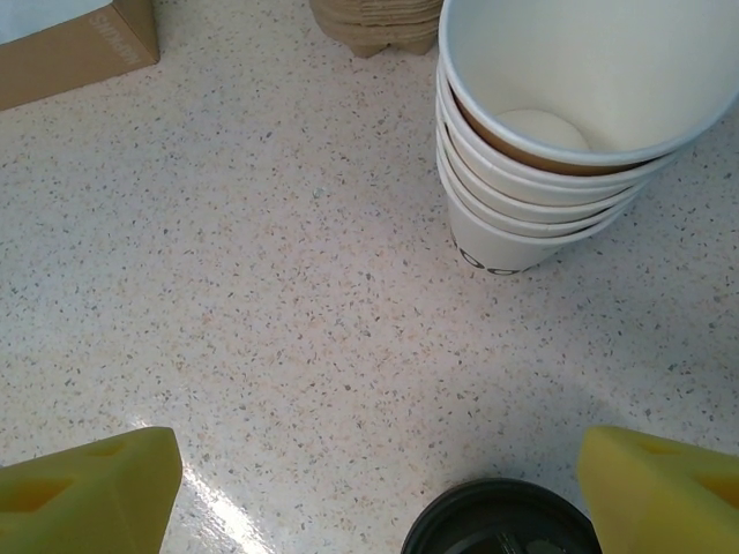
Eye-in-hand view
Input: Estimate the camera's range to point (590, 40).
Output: Close to 0.174 m.
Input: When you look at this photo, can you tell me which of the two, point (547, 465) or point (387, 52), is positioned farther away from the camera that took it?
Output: It's point (387, 52).
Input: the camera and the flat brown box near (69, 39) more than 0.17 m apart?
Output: Yes
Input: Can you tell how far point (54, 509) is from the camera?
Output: I'd say 0.061 m.
